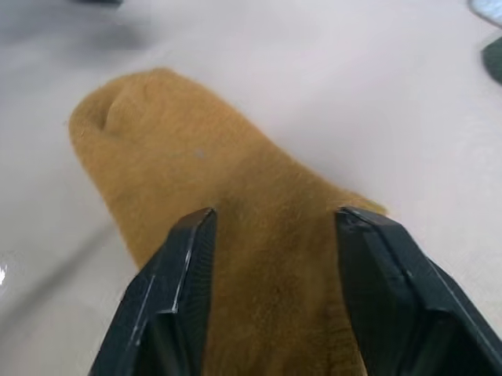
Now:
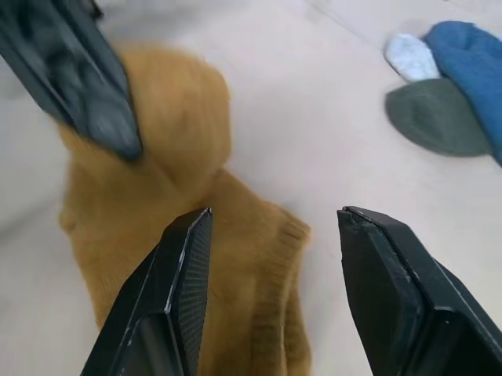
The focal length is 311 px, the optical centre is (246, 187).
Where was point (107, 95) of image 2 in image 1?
moved
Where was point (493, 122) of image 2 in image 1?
out of view
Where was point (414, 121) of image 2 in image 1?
out of view
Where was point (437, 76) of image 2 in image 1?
out of view
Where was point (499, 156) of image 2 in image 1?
out of view
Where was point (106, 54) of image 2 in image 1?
moved
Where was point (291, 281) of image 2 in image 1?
hidden
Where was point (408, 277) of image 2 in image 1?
on the gripper
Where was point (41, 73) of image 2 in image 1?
moved
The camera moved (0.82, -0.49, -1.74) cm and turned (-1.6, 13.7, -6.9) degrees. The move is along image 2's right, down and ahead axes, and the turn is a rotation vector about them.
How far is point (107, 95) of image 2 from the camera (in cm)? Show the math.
Match in image 1: it moved, so can't triangulate
Depth ≈ 9.5 cm
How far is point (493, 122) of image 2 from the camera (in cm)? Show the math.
Match in image 1: out of view, so can't triangulate
Depth ≈ 24.5 cm
